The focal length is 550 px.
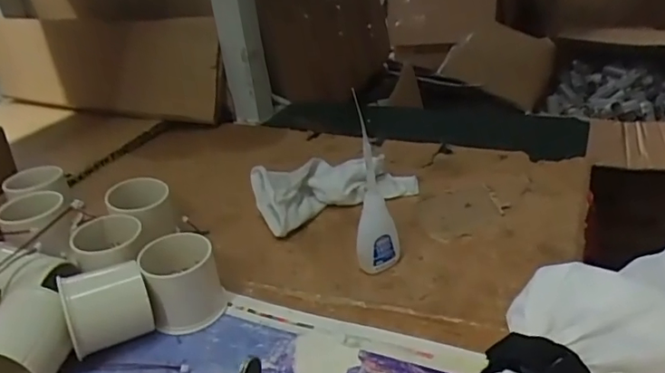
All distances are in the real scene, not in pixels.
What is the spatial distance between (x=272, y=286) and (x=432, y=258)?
5.05 inches

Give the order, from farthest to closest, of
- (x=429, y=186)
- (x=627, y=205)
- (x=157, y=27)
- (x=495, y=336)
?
(x=627, y=205) > (x=157, y=27) > (x=429, y=186) > (x=495, y=336)

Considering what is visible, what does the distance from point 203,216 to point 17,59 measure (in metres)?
0.586

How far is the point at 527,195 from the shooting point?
50.2 centimetres

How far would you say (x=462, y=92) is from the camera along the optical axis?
4.102 feet

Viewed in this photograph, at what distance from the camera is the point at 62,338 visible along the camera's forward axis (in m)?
0.336

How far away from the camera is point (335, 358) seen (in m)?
0.351

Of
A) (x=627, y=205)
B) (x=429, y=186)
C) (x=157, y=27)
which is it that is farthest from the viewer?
(x=627, y=205)

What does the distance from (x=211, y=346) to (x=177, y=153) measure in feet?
1.111

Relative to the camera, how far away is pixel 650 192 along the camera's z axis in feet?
4.336

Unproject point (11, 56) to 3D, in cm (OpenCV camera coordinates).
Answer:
(-51.6, -20.9, 88.1)

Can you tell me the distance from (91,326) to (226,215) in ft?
0.613

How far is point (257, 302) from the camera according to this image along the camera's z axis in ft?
1.331

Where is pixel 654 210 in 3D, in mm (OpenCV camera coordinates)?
(789, 59, 1345)

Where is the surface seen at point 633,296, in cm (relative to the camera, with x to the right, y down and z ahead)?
(15.0, 5.5, 27.4)

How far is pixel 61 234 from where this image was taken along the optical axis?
44.2 cm

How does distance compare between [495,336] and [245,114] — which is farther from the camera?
[245,114]

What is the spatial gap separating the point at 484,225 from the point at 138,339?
28.9cm

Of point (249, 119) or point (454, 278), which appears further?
point (249, 119)

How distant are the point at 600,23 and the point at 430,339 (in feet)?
7.984

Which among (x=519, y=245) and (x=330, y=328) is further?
(x=519, y=245)

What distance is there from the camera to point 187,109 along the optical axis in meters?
0.736

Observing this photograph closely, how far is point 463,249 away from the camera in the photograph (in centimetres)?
44.4
